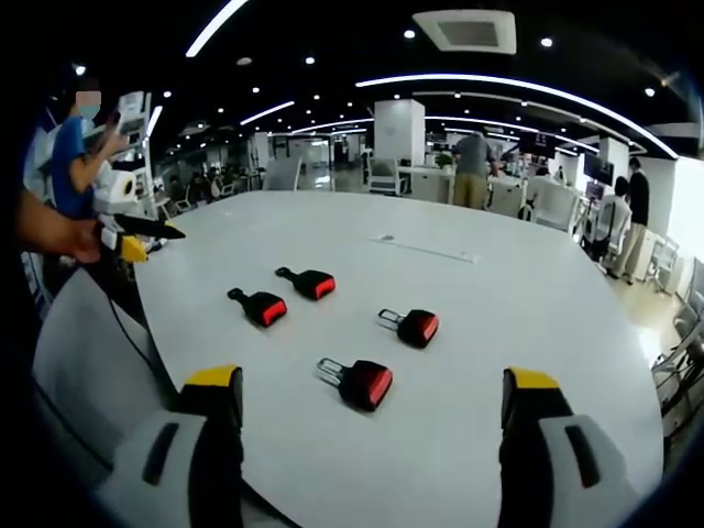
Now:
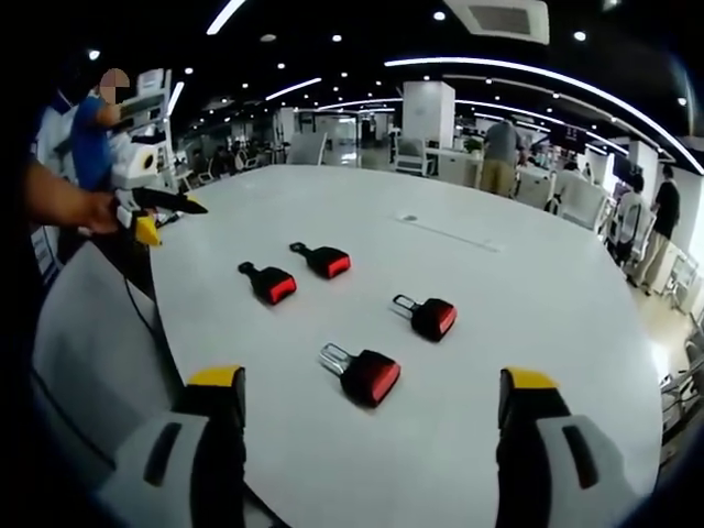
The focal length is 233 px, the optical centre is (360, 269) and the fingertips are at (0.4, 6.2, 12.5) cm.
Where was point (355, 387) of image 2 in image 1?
[353, 394]
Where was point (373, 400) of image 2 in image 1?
[371, 405]
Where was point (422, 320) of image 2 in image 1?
[407, 330]
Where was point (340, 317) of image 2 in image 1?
[330, 334]
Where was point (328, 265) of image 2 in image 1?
[315, 287]
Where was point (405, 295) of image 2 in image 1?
[389, 309]
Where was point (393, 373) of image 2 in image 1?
[386, 379]
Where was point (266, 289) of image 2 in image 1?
[259, 313]
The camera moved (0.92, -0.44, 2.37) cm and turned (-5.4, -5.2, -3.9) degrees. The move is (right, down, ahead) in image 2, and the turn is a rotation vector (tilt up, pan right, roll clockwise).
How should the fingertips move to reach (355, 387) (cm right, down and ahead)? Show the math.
In image 1: (353, 394)
Lens distortion: too large to triangulate
Depth by eye ≈ 20.1 cm
Right of the camera ≈ -0.4 cm
Down from the camera ≈ 11.3 cm
Offset = (right, down, depth) − fingertips = (-0.4, 11.3, 20.1) − (0.4, 6.2, 12.5) = (-0.8, 5.1, 7.6) cm
Between the fingers? no
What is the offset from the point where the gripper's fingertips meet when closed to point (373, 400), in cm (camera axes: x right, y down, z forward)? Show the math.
In image 1: (371, 405)
Lens distortion: too large to triangulate
Depth by eye ≈ 19.1 cm
Right of the camera ≈ 1.2 cm
Down from the camera ≈ 12.3 cm
Offset = (right, down, depth) − fingertips = (1.2, 12.3, 19.1) − (0.4, 6.2, 12.5) = (0.8, 6.1, 6.6) cm
Between the fingers? no
